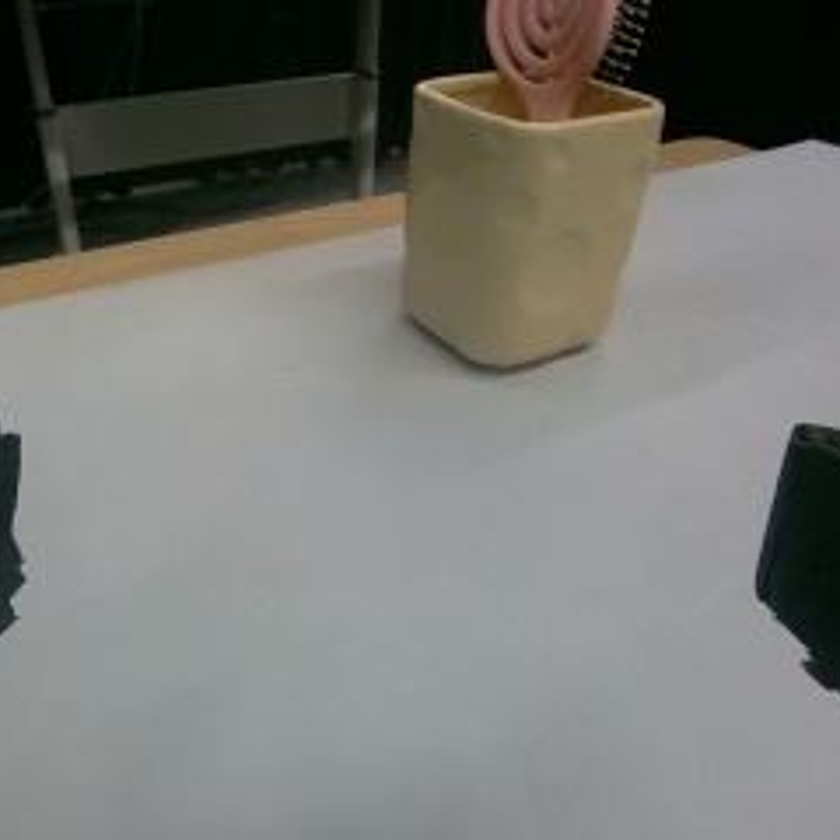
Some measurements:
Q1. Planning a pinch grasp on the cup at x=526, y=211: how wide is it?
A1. Looks like 96 mm.

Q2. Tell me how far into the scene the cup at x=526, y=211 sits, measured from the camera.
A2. 297 mm, roughly.

